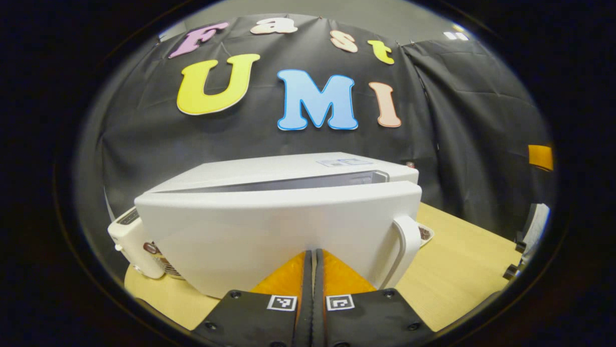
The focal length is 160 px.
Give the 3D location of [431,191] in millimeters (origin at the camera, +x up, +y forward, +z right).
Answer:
(-126, 832, 818)

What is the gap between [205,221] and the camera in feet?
0.38

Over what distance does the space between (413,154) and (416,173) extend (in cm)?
74.0

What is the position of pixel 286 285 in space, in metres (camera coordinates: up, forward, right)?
(-0.082, 0.079, -0.015)

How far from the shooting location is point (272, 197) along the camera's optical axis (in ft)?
0.42

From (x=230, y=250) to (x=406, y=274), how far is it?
368 millimetres

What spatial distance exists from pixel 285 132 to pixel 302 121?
8.5 centimetres

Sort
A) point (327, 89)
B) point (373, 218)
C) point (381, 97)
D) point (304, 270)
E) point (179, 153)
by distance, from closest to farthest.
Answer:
point (304, 270)
point (373, 218)
point (179, 153)
point (327, 89)
point (381, 97)

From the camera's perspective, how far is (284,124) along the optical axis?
586 mm

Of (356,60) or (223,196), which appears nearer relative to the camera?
(223,196)

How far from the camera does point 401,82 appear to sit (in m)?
0.78

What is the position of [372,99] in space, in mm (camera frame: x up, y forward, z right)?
(449, 714, 335)

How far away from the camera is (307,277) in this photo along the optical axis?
0.09 metres

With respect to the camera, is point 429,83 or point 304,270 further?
point 429,83

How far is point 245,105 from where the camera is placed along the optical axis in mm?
515

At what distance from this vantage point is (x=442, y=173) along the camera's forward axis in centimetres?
81.3

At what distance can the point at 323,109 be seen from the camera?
62.8 cm

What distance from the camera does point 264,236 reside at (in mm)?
127

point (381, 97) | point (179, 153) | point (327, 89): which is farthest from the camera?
point (381, 97)

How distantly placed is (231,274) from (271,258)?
0.06 metres

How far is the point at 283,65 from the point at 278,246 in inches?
28.96

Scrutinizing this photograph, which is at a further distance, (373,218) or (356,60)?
(356,60)

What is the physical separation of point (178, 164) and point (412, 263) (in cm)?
81.0
